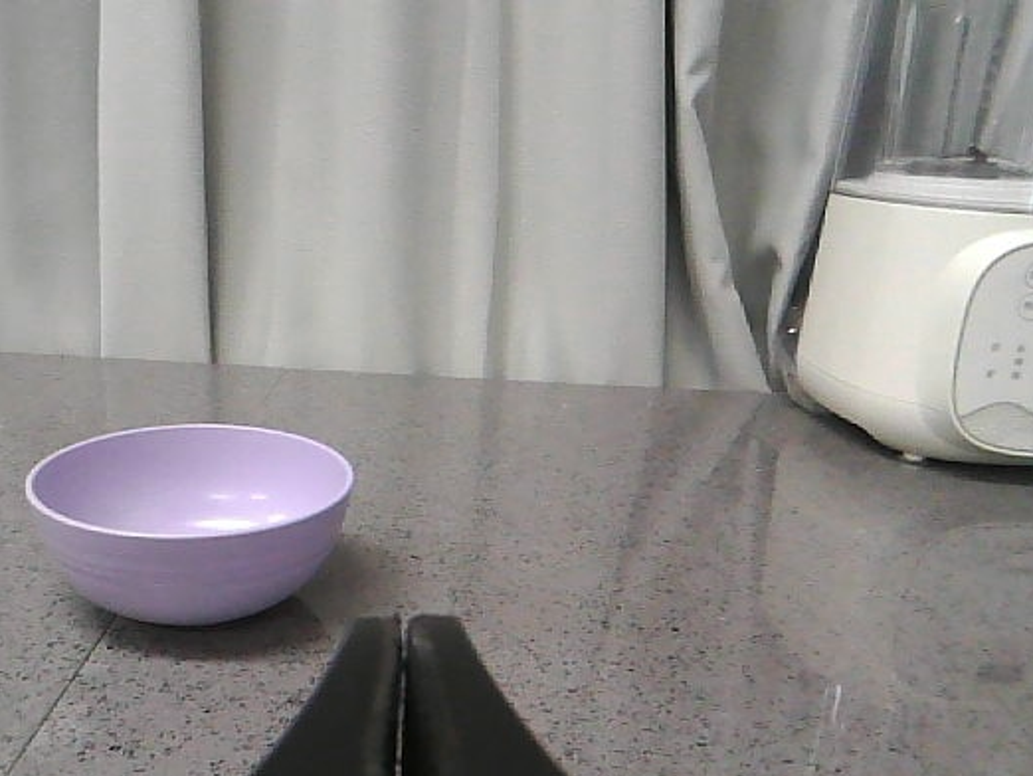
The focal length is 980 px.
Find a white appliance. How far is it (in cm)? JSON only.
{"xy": [933, 317], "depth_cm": 60.7}
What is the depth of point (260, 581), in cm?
37.8
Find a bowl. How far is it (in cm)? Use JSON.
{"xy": [190, 517], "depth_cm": 46.8}
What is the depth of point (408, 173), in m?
0.79
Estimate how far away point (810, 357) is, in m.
0.73
